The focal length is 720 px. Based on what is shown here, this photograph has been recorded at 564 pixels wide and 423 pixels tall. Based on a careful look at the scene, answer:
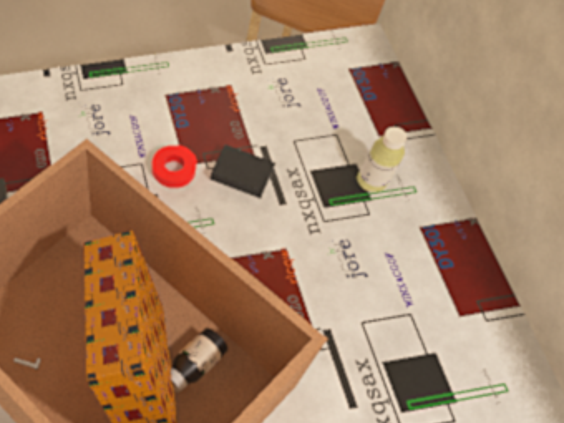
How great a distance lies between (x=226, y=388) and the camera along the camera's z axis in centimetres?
95.8

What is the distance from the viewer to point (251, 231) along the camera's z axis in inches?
43.29

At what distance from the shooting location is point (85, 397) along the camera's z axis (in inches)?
35.87

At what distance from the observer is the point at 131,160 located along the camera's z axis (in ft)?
3.702

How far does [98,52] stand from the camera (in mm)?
2393

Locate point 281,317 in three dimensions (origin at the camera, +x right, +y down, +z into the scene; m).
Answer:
(-0.002, 0.124, 0.858)

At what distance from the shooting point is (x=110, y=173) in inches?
36.17

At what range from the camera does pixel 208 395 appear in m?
0.948

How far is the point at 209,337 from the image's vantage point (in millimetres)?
947

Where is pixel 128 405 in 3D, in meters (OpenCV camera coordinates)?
(-0.166, 0.214, 0.770)

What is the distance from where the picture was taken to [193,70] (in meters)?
1.250

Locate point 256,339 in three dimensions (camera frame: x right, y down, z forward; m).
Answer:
(-0.034, 0.165, 0.942)
